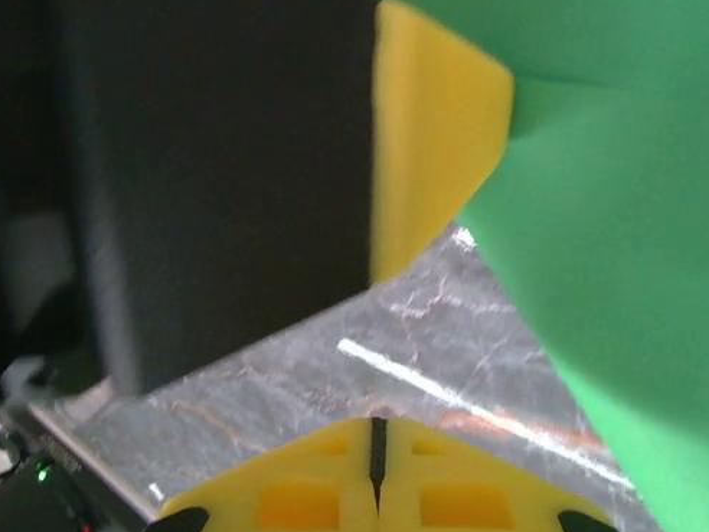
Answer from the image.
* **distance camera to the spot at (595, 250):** 0.095 metres
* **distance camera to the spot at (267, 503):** 0.072 metres
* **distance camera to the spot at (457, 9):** 0.092 metres
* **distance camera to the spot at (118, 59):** 0.053 metres
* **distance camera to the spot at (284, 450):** 0.080 metres
